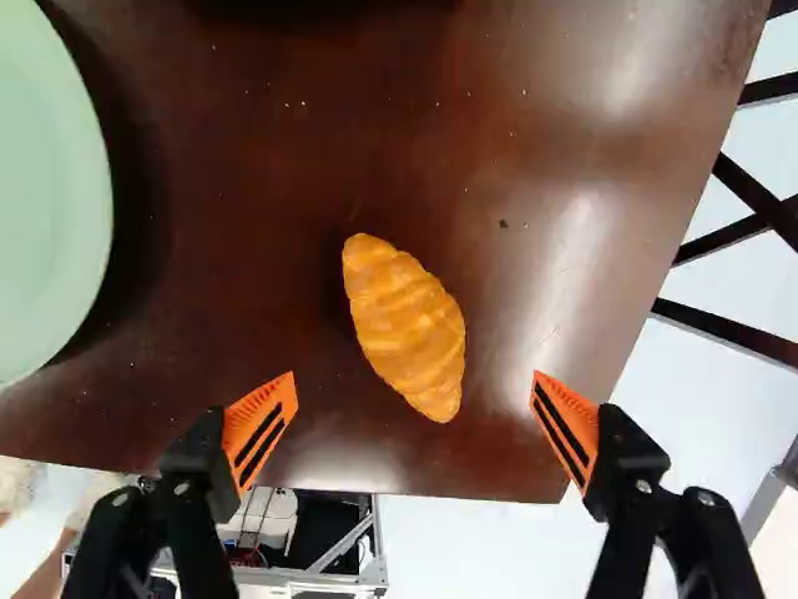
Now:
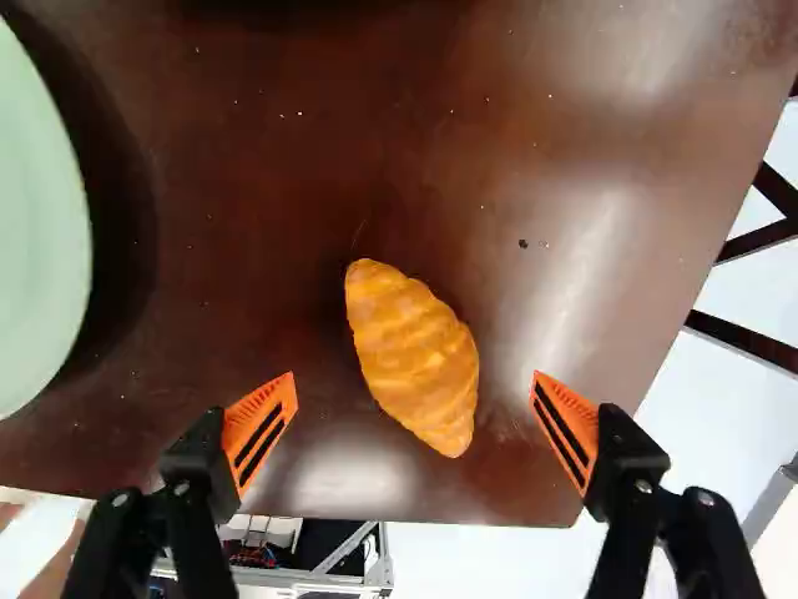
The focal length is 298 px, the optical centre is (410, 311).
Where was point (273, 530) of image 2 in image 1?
[267, 531]
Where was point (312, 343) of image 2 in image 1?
[311, 315]
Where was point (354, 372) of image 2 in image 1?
[350, 341]
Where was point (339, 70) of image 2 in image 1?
[338, 67]
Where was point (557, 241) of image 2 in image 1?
[535, 223]
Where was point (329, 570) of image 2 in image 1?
[324, 569]
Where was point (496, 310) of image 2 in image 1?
[481, 286]
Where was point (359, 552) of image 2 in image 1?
[354, 551]
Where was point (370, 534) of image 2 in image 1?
[365, 534]
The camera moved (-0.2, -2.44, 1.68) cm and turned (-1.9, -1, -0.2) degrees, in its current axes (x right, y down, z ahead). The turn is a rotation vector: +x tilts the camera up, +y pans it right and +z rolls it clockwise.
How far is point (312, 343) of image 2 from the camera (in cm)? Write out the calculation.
In image 1: (311, 315)
Lens distortion: small
Without the rotation = (311, 315) rotated by (1.9, 1, 0.2) degrees = (317, 305)
Disparity in y = 305 - 343 = -38 px
Pixels from centre = 305 - 311 = -6 px
Depth = (focal length * move down - pixels from centre * move ahead) / disparity = (298 * (-2.44) - (-6) * 1.68) / (-38) = (-727.12 - (-10.08)) / (-38) = -717.04 / (-38) = 18.9 cm
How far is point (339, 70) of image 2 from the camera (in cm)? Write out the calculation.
In image 1: (338, 67)
Lens distortion: small
Without the rotation = (338, 67) rotated by (1.9, 1, 0.2) degrees = (342, 51)
Disparity in y = 51 - 70 = -19 px
Pixels from centre = 51 - 311 = -260 px
Depth = (focal length * move down - pixels from centre * move ahead) / disparity = (298 * (-2.44) - (-260) * 1.68) / (-19) = (-727.12 - (-436.8)) / (-19) = -290.32 / (-19) = 15.3 cm
